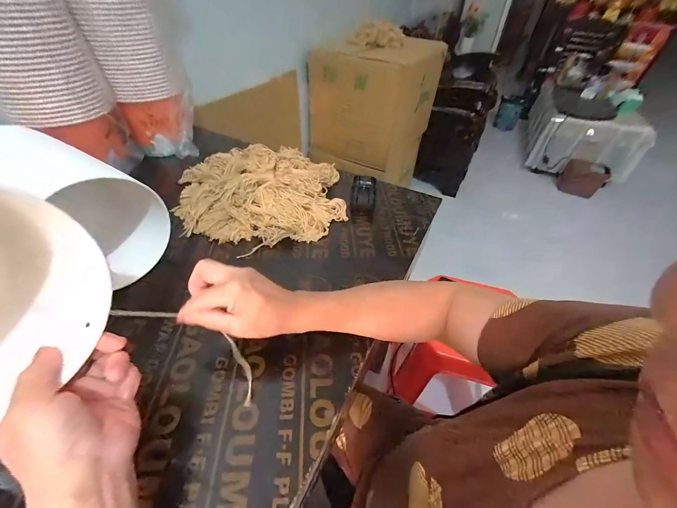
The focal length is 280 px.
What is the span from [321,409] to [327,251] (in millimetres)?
251

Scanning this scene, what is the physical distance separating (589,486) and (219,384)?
1.070ft

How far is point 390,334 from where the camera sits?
14.24 inches

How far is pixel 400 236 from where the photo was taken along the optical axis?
0.534 m

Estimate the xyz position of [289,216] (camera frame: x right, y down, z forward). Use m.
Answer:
(-0.087, -0.065, 0.501)

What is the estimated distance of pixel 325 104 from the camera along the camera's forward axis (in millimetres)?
1412

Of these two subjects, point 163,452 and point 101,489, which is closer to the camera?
point 101,489

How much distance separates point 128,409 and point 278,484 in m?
0.150

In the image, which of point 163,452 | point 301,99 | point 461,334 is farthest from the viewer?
point 301,99

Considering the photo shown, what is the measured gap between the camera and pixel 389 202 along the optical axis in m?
0.602

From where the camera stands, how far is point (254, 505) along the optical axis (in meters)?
0.255

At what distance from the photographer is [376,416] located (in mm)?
538

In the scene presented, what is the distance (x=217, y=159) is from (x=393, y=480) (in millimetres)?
629

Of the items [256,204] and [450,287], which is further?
[256,204]

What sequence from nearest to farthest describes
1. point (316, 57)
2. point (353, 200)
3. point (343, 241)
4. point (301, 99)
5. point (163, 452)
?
1. point (163, 452)
2. point (343, 241)
3. point (353, 200)
4. point (316, 57)
5. point (301, 99)

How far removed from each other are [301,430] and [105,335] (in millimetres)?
207

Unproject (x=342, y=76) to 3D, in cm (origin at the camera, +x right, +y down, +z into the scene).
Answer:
(2.0, -80.8, 129.4)

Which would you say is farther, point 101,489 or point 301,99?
point 301,99

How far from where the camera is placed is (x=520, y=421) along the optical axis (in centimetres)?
29.1

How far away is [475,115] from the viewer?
2.374 metres

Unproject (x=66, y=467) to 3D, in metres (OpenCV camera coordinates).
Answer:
(-0.180, 0.142, 0.188)

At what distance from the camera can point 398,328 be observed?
360 mm

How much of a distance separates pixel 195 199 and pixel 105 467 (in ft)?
1.397
